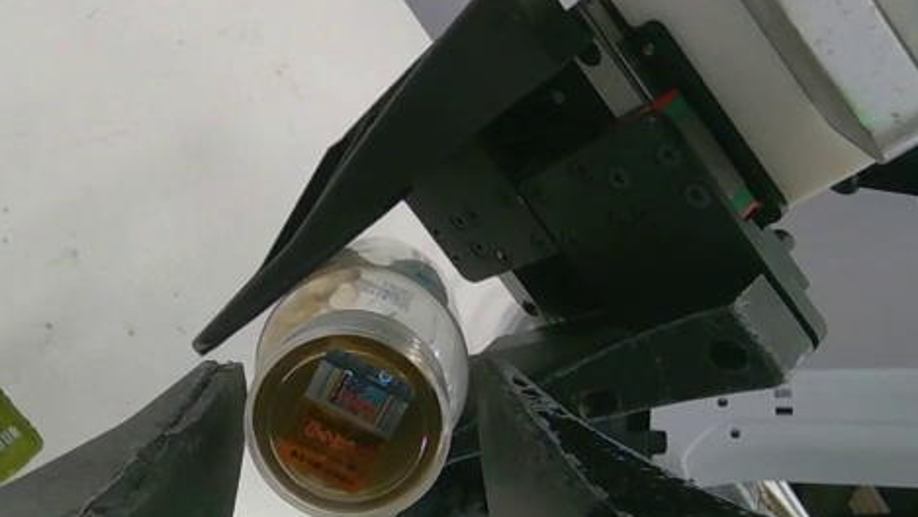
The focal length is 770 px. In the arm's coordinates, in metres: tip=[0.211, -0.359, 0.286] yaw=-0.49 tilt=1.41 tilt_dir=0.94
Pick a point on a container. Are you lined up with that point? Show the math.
Container: at (361, 363)
Spot straight below the gripper: (359, 374)
Offset right in the image ~ -0.004 m
Offset up in the image ~ 0.000 m
Image right, in the arm's axes = (cos(yaw), sin(yaw)) = (cos(-0.49), sin(-0.49)) = (0.882, -0.471)
Image up, in the arm's axes = (-sin(yaw), cos(yaw)) = (0.471, 0.882)
Move = offset right * image right + offset up * image up = -0.004 * (0.882, -0.471) + 0.000 * (0.471, 0.882) = (-0.004, 0.002) m
New position = tip + move = (0.211, -0.359) + (-0.004, 0.002) = (0.207, -0.357) m
Distance to move = sqrt((-0.004)**2 + 0.002**2) = 0.004 m
Lined up (within 0.02 m)? 0.004 < 0.02, so yes
